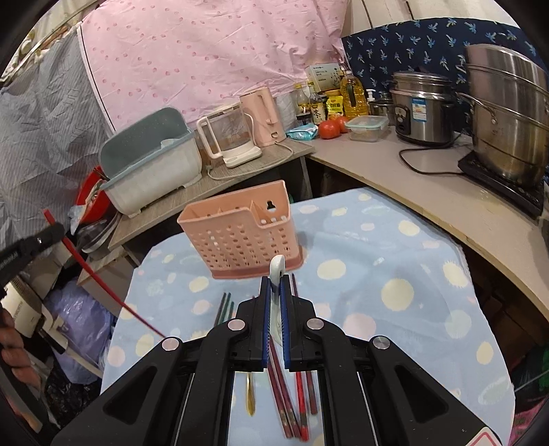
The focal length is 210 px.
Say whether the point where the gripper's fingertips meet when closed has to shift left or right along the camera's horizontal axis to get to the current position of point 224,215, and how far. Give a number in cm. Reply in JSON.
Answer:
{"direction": "left", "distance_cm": 7.8}

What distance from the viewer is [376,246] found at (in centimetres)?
35.2

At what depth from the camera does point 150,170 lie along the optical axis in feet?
1.992

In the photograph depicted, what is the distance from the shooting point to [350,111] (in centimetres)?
79.3

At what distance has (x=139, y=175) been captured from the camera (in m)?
0.599

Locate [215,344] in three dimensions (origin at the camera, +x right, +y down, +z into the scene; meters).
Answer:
(-0.020, 0.037, 0.060)

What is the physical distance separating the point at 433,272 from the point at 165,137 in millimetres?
984

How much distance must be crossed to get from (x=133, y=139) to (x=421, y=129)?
1.088 meters

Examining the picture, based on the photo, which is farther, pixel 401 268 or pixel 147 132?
pixel 147 132

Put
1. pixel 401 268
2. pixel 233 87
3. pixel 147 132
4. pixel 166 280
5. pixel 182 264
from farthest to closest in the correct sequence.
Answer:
pixel 233 87
pixel 147 132
pixel 182 264
pixel 166 280
pixel 401 268

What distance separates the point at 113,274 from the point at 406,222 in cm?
100.1

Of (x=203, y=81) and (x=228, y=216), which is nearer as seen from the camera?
(x=228, y=216)

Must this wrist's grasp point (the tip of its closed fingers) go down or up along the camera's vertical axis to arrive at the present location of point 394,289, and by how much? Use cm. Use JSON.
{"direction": "down", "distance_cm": 5.2}

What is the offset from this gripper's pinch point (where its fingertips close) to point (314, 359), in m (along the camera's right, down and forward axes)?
(0.011, 0.005, -0.070)

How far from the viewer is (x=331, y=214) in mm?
477

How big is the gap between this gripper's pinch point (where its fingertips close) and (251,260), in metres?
0.244

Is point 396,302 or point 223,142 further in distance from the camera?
point 223,142

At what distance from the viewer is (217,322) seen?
1.067 ft

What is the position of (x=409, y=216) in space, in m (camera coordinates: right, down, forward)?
(0.288, -0.030, 0.396)

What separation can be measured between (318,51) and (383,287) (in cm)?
120.7

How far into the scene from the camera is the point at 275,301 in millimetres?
122

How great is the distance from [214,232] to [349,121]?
0.692m

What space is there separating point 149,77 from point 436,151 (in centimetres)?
115.3

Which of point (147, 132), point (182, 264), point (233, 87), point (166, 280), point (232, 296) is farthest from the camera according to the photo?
point (233, 87)

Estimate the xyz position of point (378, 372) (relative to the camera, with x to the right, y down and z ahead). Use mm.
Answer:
(30, 41, 47)

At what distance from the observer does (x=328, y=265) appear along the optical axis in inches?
14.31

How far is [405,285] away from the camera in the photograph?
0.899 feet
